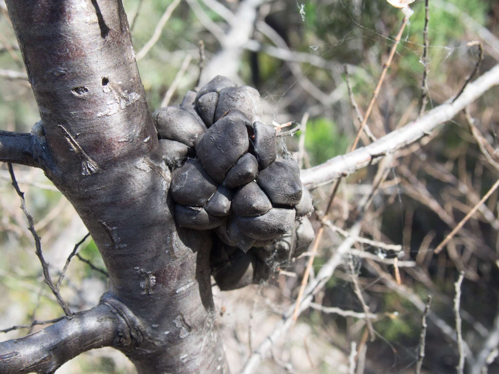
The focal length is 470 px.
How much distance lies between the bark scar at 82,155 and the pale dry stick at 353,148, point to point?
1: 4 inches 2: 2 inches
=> 1
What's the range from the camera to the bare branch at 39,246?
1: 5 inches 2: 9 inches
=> 1
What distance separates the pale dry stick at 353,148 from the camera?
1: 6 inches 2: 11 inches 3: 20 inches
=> 1
